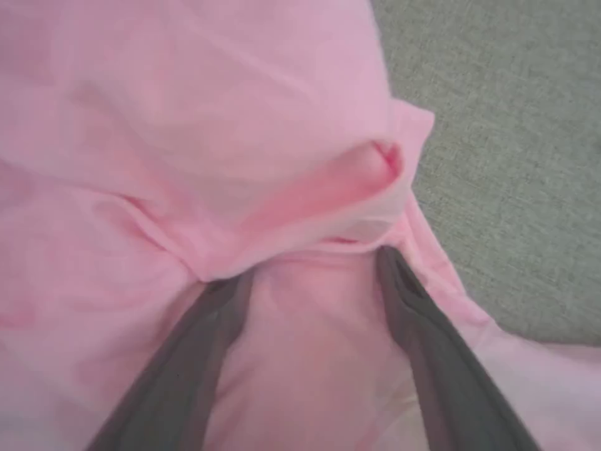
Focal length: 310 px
Prompt: what is distance of pixel x=566, y=372 to the camera
Answer in inches. Leave out the unit.
Response: 3.8

Prompt: what is distance of pixel x=213, y=326 to the camera
Answer in inches. Leave out the unit.
Response: 2.9

Prompt: what is distance of pixel x=421, y=185 to the camera
Answer in inches. Leave out the unit.
Response: 4.3

Prompt: what is distance of pixel x=575, y=156 to the camera
Answer in inches. Leave out the unit.
Response: 4.4

Prompt: what is distance of pixel x=483, y=88 to the camera
Answer in inches. Leave out the unit.
Response: 4.6

Prompt: what is distance of pixel x=581, y=359 to the camera
Answer in inches. Leave out the unit.
Response: 3.8

Prompt: How far back from the lens is pixel x=581, y=434? Answer in inches. Leave out the unit.
Response: 3.7

